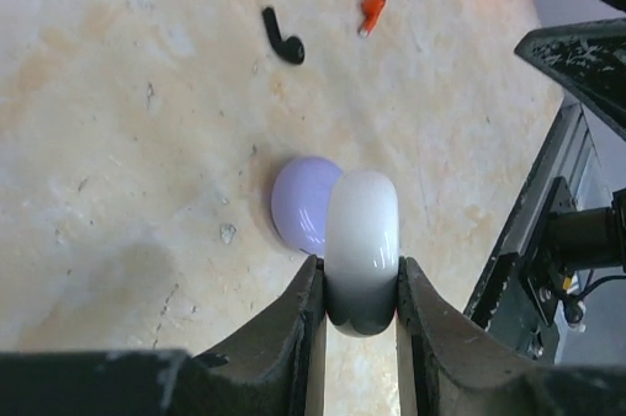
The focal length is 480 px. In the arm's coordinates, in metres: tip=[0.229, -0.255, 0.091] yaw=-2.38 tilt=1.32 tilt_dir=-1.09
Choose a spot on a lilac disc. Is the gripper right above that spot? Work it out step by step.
Lilac disc: at (307, 179)
Going straight down, the gripper lands at: (219, 295)
Error right in the image ≈ 0.029 m
Error up in the image ≈ 0.057 m
Image right, in the arm's axes = (cos(yaw), sin(yaw)) = (cos(-2.38), sin(-2.38)) = (-0.724, -0.690)
Image up, in the arm's axes = (-sin(yaw), cos(yaw)) = (0.690, -0.724)
Move = error right × image right + error up × image up = 0.029 × (-0.724, -0.690) + 0.057 × (0.690, -0.724) = (0.018, -0.061) m
New position = tip + move = (0.229, -0.255) + (0.018, -0.061) = (0.247, -0.316) m
Distance to move = √(0.018² + (-0.061)²) = 0.064 m
Lined up (within 0.02 m)? 0.064 ≥ 0.02, so no
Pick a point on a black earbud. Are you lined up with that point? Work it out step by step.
Black earbud: at (290, 49)
Going straight down, the gripper lands at: (219, 295)
Error right in the image ≈ 0.020 m
Error up in the image ≈ 0.129 m
Image right, in the arm's axes = (cos(yaw), sin(yaw)) = (cos(-2.38), sin(-2.38)) = (-0.724, -0.690)
Image up, in the arm's axes = (-sin(yaw), cos(yaw)) = (0.690, -0.724)
Move = error right × image right + error up × image up = 0.020 × (-0.724, -0.690) + 0.129 × (0.690, -0.724) = (0.075, -0.107) m
New position = tip + move = (0.229, -0.255) + (0.075, -0.107) = (0.304, -0.362) m
Distance to move = √(0.075² + (-0.107)²) = 0.131 m
Lined up (within 0.02 m)? 0.131 ≥ 0.02, so no
